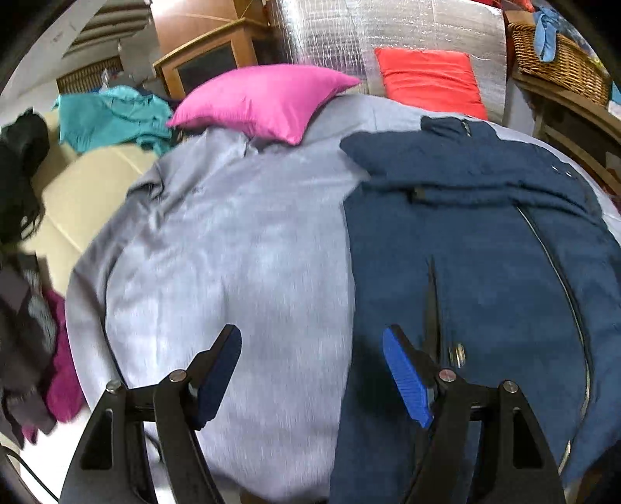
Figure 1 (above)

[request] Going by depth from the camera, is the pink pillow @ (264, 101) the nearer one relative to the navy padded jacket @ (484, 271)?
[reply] nope
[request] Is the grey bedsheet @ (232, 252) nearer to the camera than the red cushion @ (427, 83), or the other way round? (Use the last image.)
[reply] the grey bedsheet
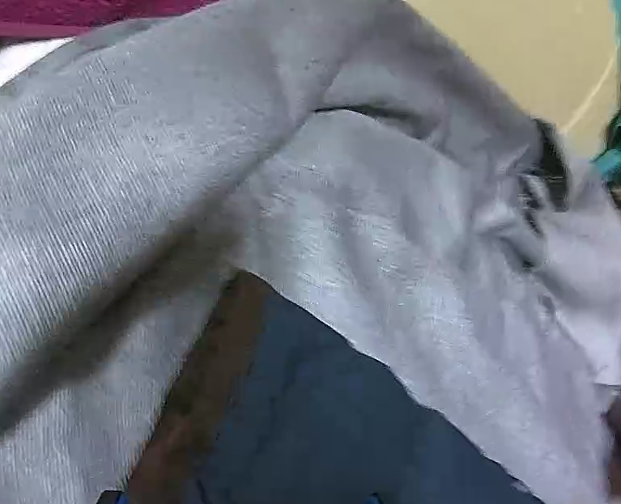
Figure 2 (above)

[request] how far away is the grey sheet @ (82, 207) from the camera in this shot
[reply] around 4.9 inches
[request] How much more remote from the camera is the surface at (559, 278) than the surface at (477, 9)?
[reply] around 2.7 inches
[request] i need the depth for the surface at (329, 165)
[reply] around 8.6 inches
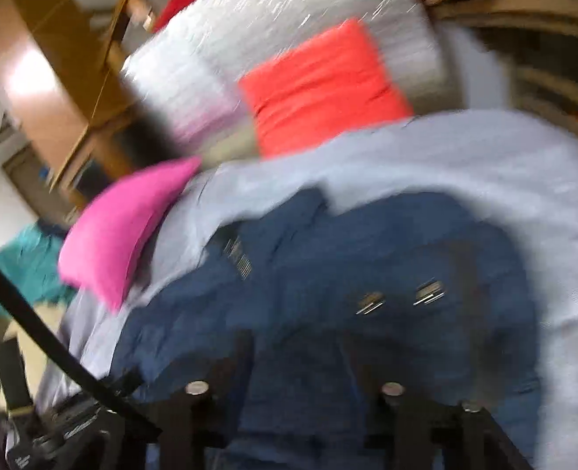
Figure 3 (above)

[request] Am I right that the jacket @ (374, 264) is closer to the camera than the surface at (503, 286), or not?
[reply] nope
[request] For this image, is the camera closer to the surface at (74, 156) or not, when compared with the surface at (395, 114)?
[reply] nope
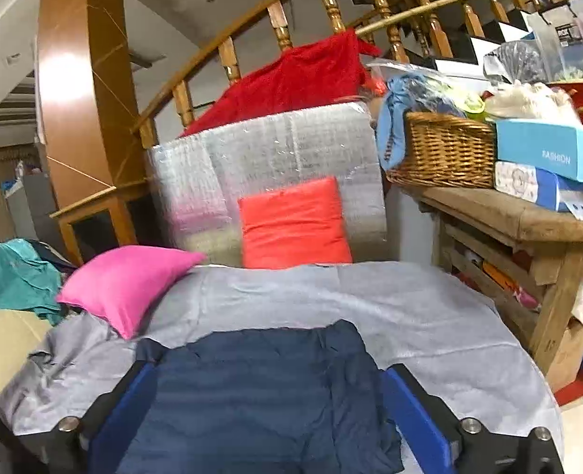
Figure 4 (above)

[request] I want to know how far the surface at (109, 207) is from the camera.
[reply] around 39.8 inches
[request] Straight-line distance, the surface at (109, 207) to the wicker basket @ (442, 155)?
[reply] around 46.8 inches
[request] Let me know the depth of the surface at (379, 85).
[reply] around 30.6 inches
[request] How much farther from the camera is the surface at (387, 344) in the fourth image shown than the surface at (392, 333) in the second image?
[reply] 12.1 inches
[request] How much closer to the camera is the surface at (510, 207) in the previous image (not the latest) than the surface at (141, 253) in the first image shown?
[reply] 3.3 inches
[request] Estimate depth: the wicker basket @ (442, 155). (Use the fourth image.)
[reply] around 27.2 inches
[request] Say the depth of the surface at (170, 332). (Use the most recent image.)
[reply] around 27.1 inches
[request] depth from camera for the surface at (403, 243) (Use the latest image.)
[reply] around 48.4 inches
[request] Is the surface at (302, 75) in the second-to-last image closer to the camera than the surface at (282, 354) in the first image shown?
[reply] nope
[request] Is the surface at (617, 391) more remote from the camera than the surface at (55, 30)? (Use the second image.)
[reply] yep
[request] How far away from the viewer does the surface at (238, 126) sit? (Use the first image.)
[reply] around 16.9 inches
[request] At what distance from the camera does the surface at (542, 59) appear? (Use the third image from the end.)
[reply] around 15.4 inches
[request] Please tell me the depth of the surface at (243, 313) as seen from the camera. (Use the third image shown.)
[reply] around 8.3 inches
